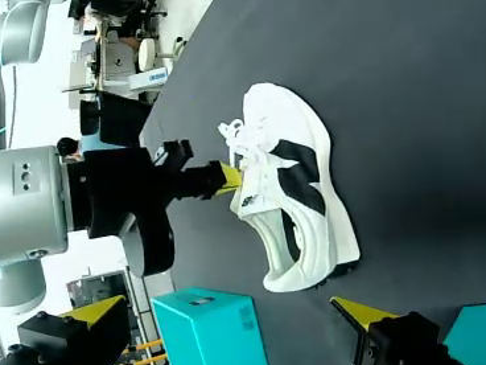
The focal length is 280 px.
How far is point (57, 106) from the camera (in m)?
2.987
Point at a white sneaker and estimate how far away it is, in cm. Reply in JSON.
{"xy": [281, 143], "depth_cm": 34.1}
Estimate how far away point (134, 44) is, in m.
3.174
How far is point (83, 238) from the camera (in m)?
2.852
